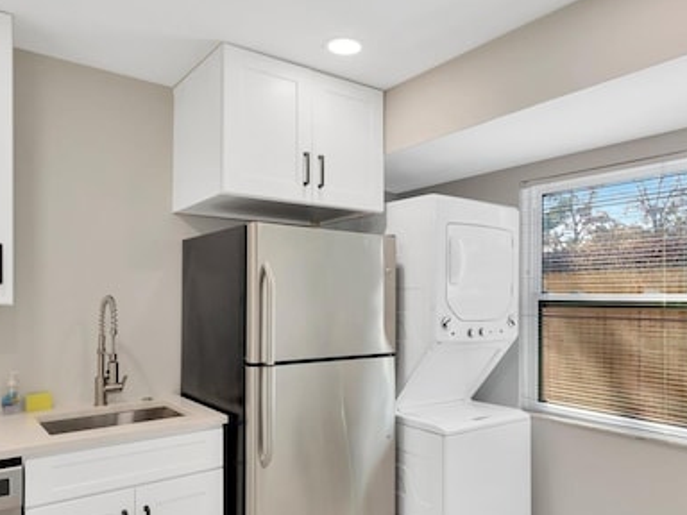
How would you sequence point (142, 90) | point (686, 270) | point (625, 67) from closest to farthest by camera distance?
point (625, 67) → point (686, 270) → point (142, 90)

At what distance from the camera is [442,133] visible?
2547 millimetres

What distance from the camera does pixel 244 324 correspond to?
2246mm

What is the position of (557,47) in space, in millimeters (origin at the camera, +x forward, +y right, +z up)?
(2063, 801, 776)

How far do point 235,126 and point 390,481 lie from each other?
71.3 inches

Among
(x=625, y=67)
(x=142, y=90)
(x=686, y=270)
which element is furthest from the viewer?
(x=142, y=90)

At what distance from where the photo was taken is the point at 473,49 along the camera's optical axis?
2.39 metres

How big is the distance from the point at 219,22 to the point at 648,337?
236cm

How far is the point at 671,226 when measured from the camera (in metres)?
2.45

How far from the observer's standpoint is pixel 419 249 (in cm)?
269

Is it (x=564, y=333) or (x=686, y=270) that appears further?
(x=564, y=333)

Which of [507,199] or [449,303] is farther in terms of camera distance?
[507,199]

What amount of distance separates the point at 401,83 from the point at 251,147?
87 centimetres

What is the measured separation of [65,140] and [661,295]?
2846mm

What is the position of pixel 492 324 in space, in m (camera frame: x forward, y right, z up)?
(2.74, 0.78, -0.35)

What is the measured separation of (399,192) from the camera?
12.6ft

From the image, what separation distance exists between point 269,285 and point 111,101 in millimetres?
1281

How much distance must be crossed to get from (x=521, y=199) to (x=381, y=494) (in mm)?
1782

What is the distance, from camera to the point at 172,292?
111 inches

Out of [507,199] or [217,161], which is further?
[507,199]

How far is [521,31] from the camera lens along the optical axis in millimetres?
2201

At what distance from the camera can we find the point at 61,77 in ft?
8.50

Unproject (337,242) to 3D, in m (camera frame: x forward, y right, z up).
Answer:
(2.44, -0.02, 0.06)
